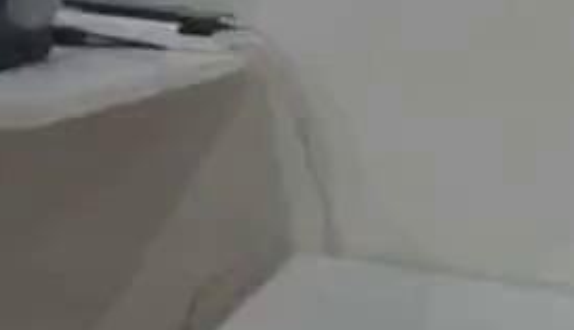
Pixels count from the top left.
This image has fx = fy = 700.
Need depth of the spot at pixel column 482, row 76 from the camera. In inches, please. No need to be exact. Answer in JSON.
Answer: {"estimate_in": 26}
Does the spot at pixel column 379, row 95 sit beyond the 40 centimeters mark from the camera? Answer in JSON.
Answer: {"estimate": true}
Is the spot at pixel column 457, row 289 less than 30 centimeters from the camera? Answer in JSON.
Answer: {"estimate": false}
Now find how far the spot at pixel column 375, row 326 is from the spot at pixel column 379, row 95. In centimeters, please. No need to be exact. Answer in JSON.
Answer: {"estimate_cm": 24}
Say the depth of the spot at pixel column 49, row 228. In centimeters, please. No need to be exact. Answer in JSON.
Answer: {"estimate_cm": 88}
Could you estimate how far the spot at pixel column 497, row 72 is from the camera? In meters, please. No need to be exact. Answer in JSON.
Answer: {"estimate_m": 0.65}
